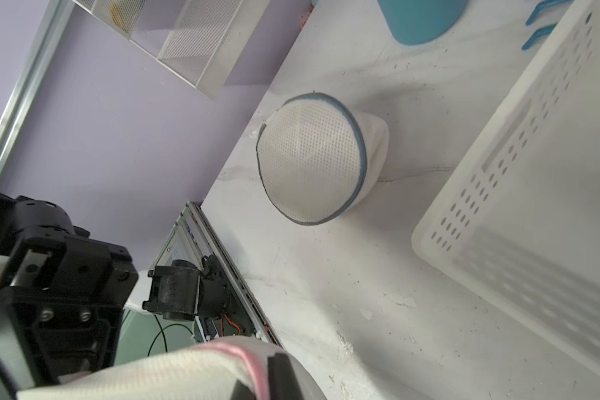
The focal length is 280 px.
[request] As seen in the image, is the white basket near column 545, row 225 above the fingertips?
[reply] yes
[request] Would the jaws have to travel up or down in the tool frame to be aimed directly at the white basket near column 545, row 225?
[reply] down
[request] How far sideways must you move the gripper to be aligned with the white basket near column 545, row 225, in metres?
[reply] 0.266 metres right
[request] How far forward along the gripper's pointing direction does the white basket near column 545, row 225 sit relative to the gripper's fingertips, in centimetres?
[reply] ~17.4 centimetres
